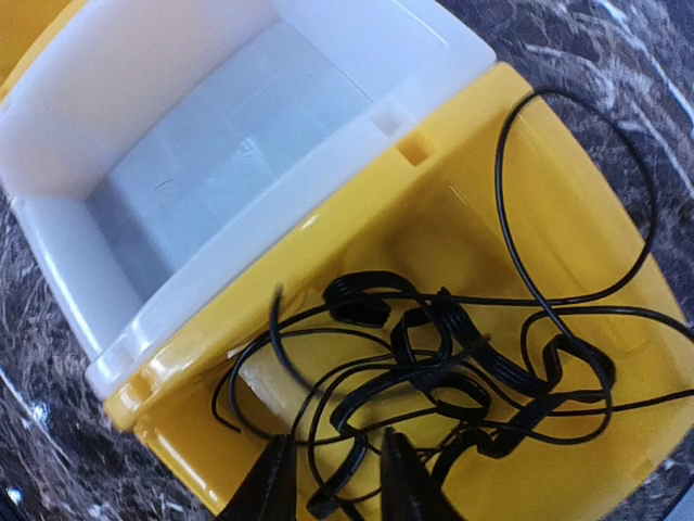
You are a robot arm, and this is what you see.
> With respect to the gripper, is the yellow bin at (564, 197) located on the left or on the right?
Right
> Robot, how far up or down in your own frame do you need to shift to line up with the yellow bin at (564, 197)? A rough figure will do.
Up by 67 millimeters
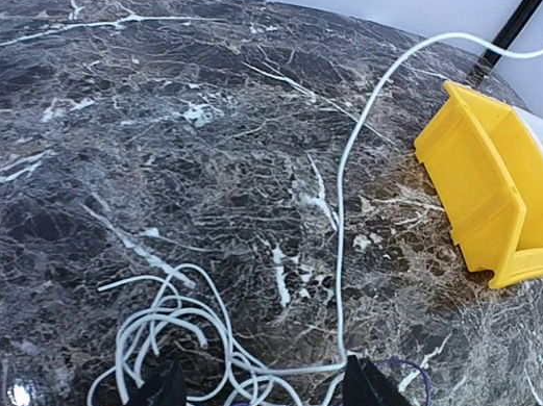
> With respect to the gripper, is the yellow bin at (499, 189) located on the left or on the right?
Right
